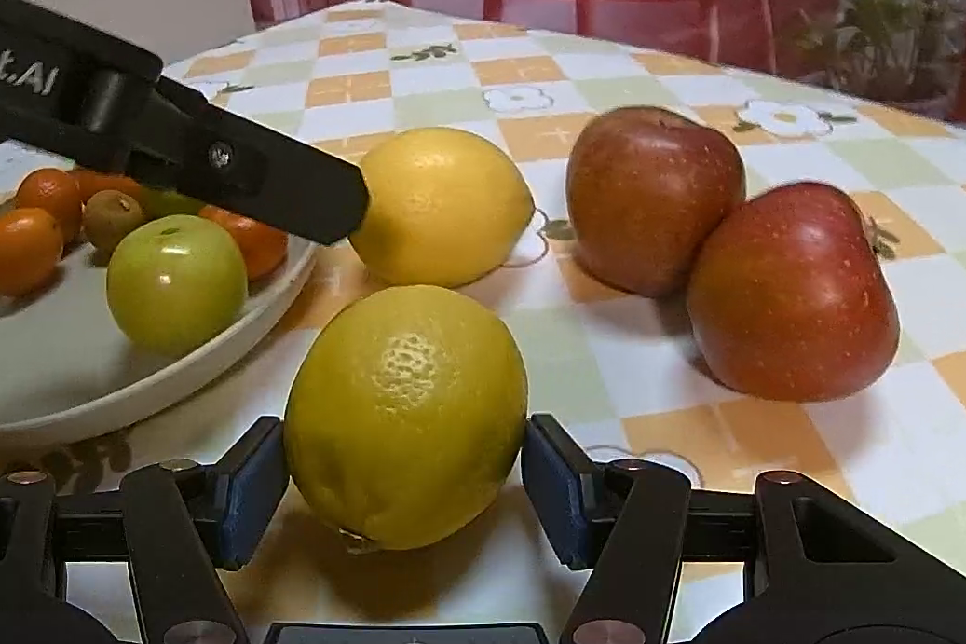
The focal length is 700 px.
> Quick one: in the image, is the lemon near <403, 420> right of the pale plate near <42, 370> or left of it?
right
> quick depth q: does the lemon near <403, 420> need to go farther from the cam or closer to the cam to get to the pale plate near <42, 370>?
farther
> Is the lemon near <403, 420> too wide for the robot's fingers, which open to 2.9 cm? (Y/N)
Y.
